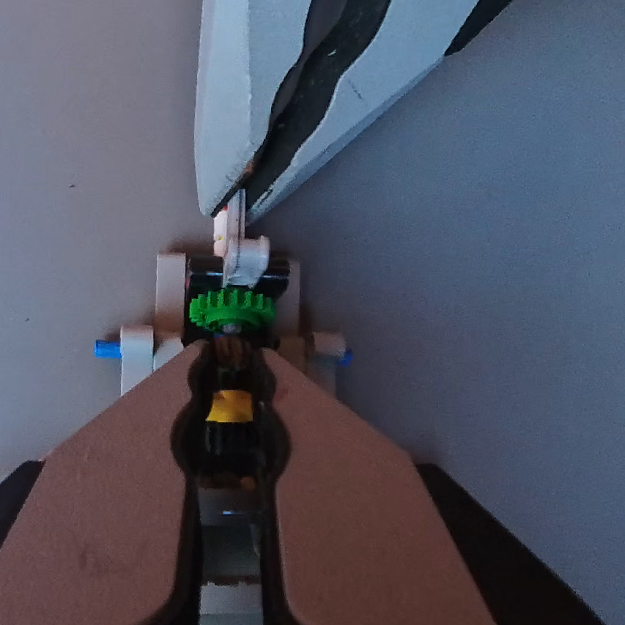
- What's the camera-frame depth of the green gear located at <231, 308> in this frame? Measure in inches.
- 5.7 in.
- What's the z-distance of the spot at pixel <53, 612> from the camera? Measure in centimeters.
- 6.3 cm.
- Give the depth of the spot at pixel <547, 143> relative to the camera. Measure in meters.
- 0.221 m.
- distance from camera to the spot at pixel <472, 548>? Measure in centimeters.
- 7.9 cm.
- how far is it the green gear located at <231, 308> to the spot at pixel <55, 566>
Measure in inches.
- 3.3 in.
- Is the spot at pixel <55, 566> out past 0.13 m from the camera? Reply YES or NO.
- NO.
